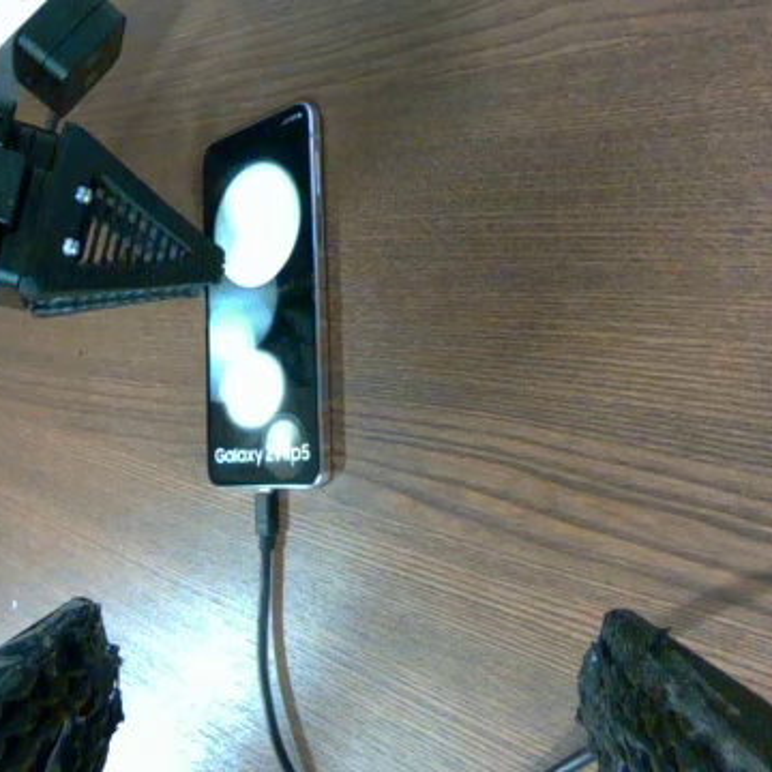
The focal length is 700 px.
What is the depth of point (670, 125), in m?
0.213
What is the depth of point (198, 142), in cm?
35.9
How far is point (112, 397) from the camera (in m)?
0.390
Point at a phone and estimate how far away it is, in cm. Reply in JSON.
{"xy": [264, 204], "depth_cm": 31.5}
